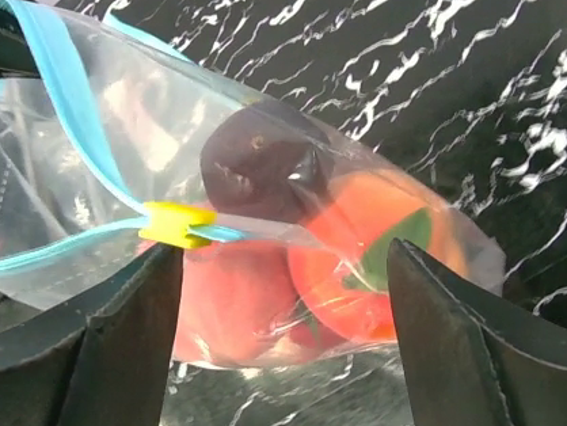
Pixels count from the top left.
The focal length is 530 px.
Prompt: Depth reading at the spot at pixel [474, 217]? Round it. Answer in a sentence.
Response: The spot at pixel [474, 217] sits about 33 centimetres away.

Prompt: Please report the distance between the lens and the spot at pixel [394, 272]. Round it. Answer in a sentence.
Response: That's 14 centimetres.

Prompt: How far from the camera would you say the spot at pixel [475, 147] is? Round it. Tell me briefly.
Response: 35 centimetres, roughly.

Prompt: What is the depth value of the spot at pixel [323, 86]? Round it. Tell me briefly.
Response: Looks like 42 centimetres.

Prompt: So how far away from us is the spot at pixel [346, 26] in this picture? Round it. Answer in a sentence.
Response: The camera is 43 centimetres from the spot at pixel [346, 26].

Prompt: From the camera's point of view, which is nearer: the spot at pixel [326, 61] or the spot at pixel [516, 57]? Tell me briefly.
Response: The spot at pixel [516, 57], by the look of it.

